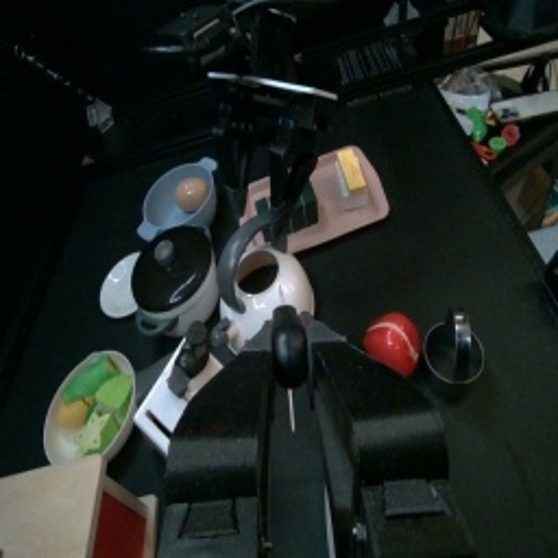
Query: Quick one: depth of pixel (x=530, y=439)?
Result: 11.8 inches
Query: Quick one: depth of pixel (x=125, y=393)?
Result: 14.4 inches
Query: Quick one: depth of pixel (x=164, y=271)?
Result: 15.5 inches
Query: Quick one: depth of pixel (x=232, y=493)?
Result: 2.8 inches
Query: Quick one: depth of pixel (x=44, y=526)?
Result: 9.7 inches
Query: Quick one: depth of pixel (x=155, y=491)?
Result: 13.5 inches
